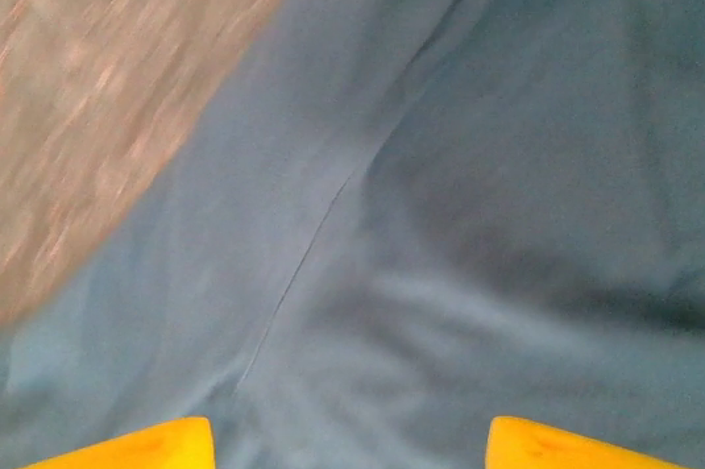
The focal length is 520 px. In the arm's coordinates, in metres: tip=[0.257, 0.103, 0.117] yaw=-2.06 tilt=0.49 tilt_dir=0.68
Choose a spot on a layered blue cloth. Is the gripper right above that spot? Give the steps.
Layered blue cloth: at (464, 199)
Where the gripper would land: (479, 277)
Offset right in the picture ≈ -0.007 m
Offset up in the picture ≈ 0.028 m
Picture right, in the arm's axes = (cos(yaw), sin(yaw)) = (cos(-2.06), sin(-2.06)) = (-0.470, -0.883)
Picture up, in the arm's axes = (-sin(yaw), cos(yaw)) = (0.883, -0.470)
Move = offset right * picture right + offset up * picture up = -0.007 * (-0.470, -0.883) + 0.028 * (0.883, -0.470) = (0.028, -0.007) m
Goal = tip + move = (0.257, 0.103) + (0.028, -0.007) = (0.285, 0.096) m
Length of the move = sqrt(0.028^2 + (-0.007)^2) = 0.029 m
Lined up (within 0.02 m)? 0.029 >= 0.02, so no
